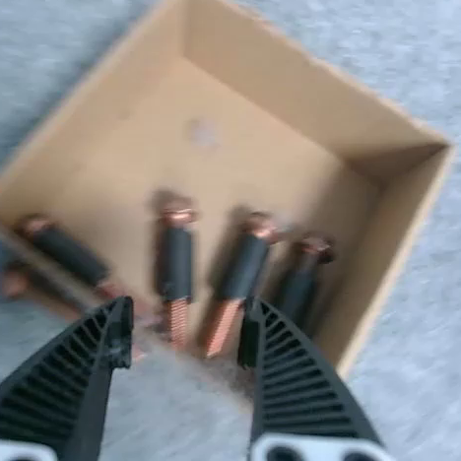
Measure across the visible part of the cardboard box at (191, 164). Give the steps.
Actual size ~ 15.3 cm
Edge pixels: (66, 100), (398, 270)
Apparent size = sqrt((398 - 66)**2 + (270 - 100)**2) = 373 px
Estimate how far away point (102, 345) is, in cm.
10.1
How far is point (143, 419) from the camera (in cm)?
20.0
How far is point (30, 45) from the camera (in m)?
0.255
